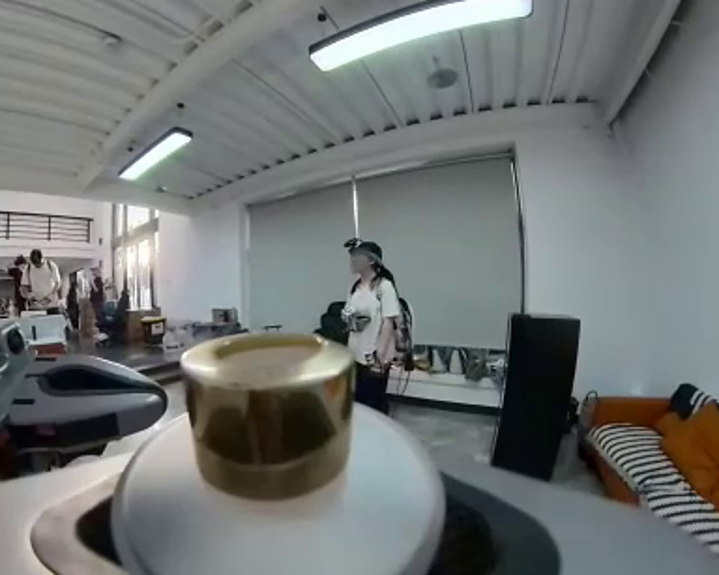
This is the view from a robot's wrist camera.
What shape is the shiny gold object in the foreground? It is a short, wide cylinder with a rounded rim.
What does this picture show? A wide-angle view of a bright, white-walled room, with a gold object on a round white base up close, a person in a cap and pale T-shirt standing behind it, and an orange sofa on the right.
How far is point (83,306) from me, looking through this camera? ~4.45 meters
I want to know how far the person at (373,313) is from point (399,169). ~2.11 meters
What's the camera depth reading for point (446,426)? ~2.56 meters
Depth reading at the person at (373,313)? ~1.96 meters
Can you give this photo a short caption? Indoor space with strip lights and shades
